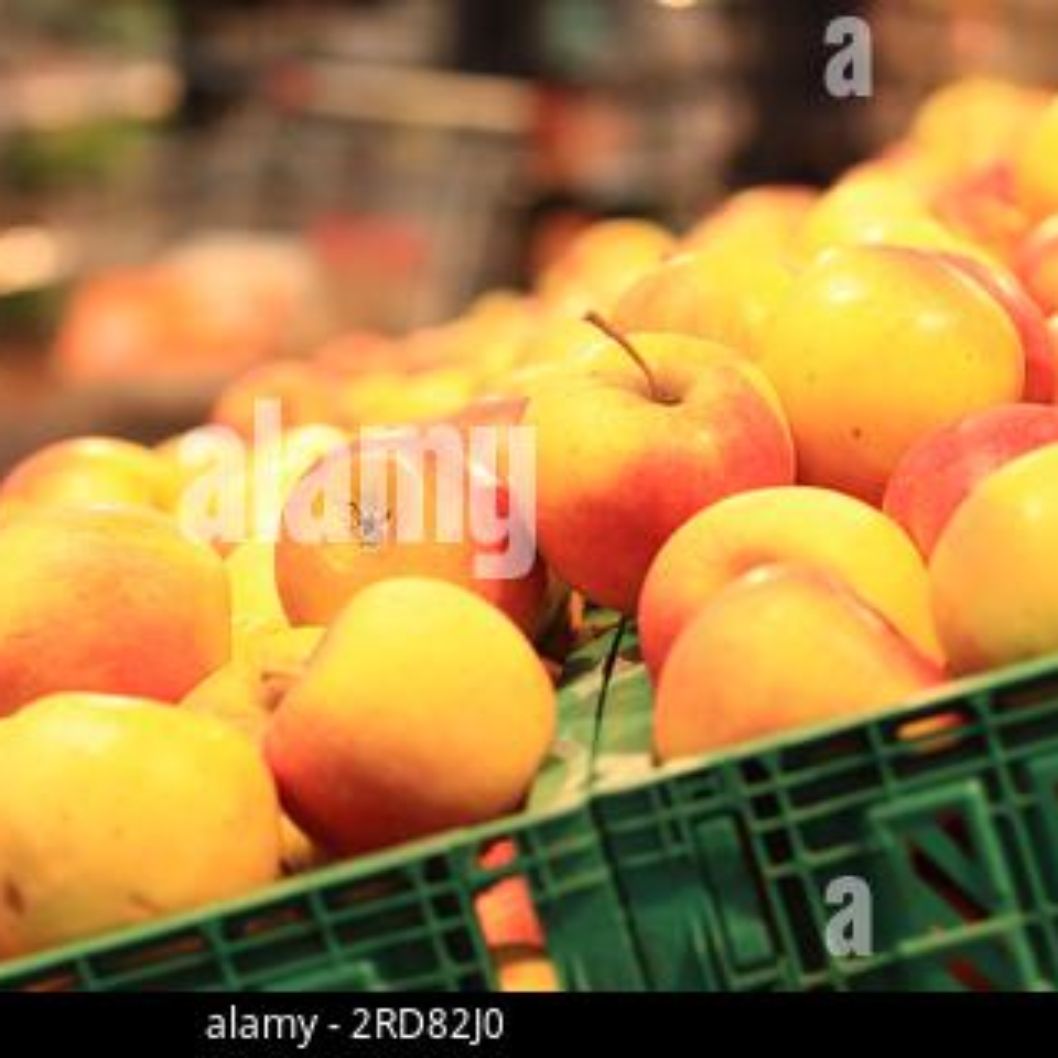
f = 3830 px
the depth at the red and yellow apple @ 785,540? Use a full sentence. The red and yellow apple @ 785,540 is at a depth of 100.0 cm.
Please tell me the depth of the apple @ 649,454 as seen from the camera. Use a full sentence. The depth of the apple @ 649,454 is 105.4 cm.
